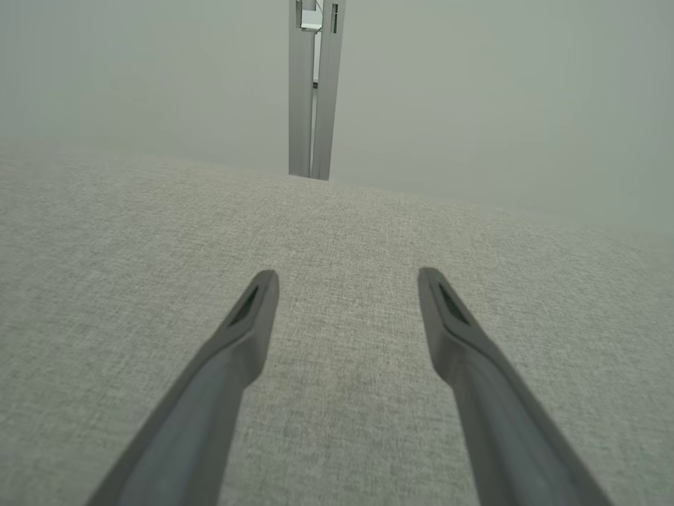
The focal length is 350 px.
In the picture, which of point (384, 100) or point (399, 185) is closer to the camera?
point (384, 100)

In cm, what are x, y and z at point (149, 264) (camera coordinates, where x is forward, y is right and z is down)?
(17.4, -9.5, 0.6)

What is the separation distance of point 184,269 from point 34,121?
753 mm

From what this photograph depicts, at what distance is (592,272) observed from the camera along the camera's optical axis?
0.22 meters

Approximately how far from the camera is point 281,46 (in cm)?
51.5

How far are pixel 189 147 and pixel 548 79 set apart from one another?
589 millimetres

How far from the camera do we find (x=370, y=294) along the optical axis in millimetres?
173

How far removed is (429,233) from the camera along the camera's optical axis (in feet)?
0.77

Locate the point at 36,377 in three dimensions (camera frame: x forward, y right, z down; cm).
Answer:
(11.8, -10.6, 4.4)

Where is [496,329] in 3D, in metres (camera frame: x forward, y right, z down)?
(0.163, 0.075, 0.036)

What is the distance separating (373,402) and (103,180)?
251 mm

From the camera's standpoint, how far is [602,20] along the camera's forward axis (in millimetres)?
432

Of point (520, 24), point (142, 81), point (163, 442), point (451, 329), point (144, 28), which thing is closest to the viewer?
point (163, 442)

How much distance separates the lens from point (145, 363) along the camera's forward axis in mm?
128

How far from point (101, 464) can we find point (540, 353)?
170 mm

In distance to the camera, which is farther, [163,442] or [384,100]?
[384,100]

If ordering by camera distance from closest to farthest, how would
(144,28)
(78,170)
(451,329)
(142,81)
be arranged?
(451,329) < (78,170) < (144,28) < (142,81)

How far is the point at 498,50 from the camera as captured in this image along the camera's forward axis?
47.1 centimetres

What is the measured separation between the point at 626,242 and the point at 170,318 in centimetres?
32.0

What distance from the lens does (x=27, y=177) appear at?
0.25 metres

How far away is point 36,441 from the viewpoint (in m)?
0.10

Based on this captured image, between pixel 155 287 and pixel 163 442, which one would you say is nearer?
pixel 163 442

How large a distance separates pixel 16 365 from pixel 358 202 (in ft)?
0.71
